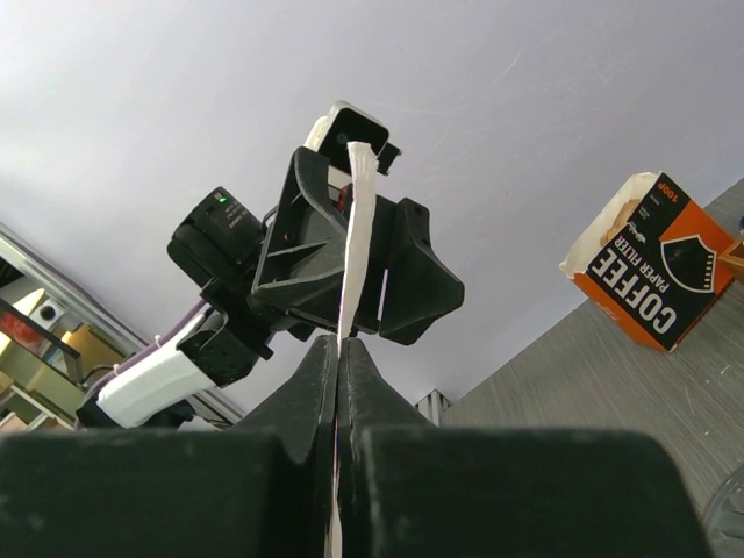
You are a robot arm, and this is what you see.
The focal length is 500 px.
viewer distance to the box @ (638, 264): 50 cm
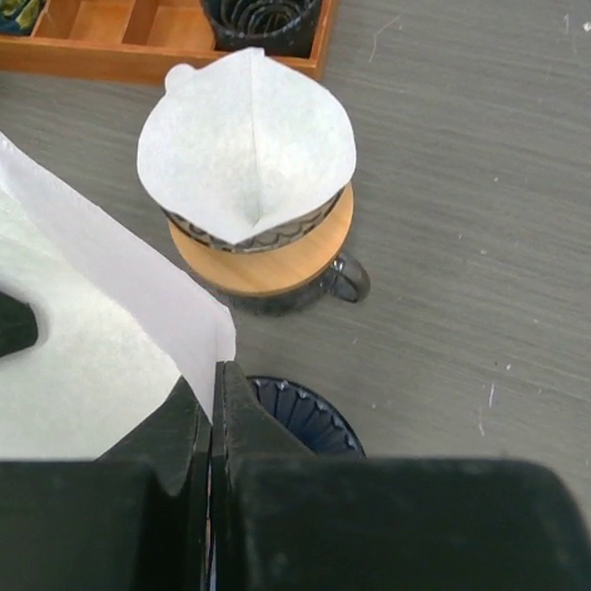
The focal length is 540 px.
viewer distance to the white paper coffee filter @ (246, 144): 28 cm
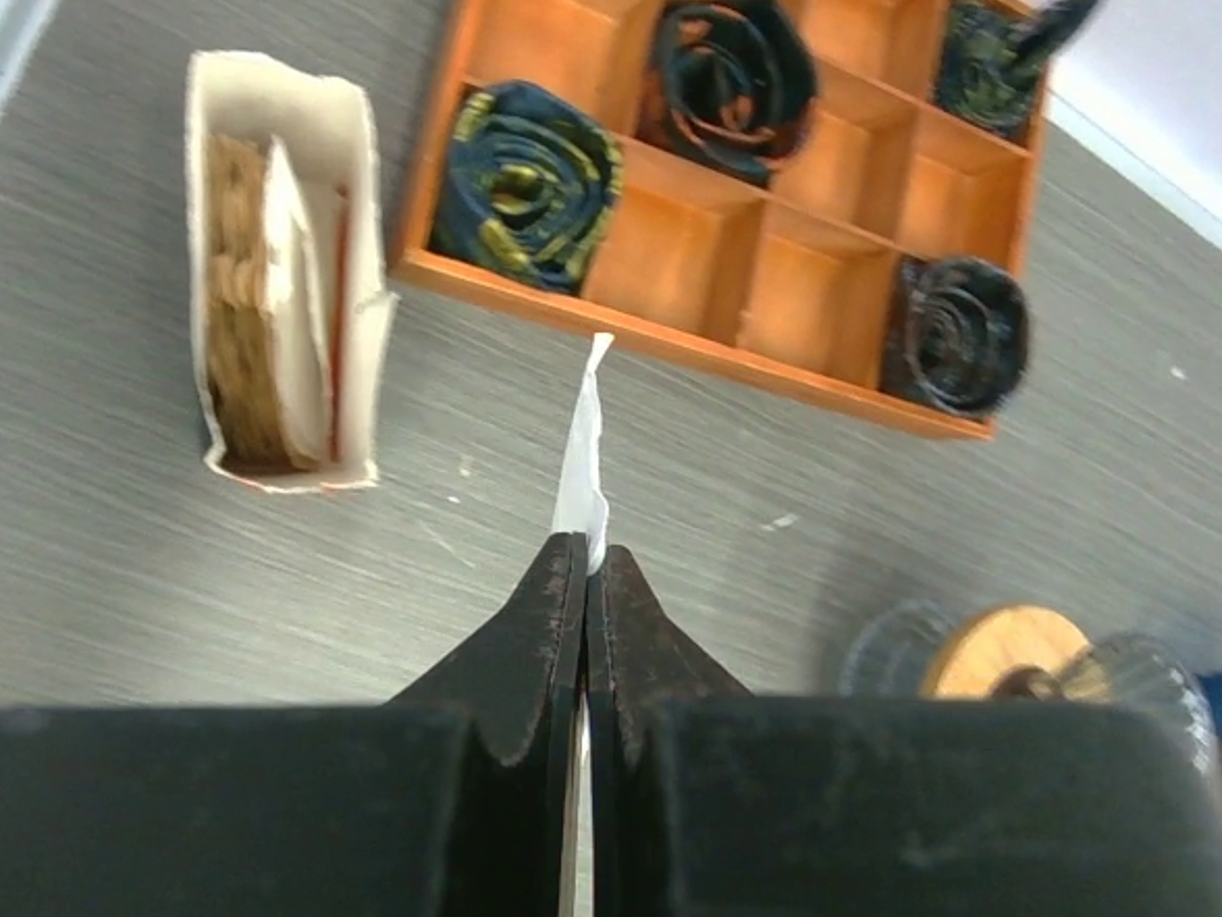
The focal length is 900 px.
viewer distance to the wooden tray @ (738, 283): 47 cm
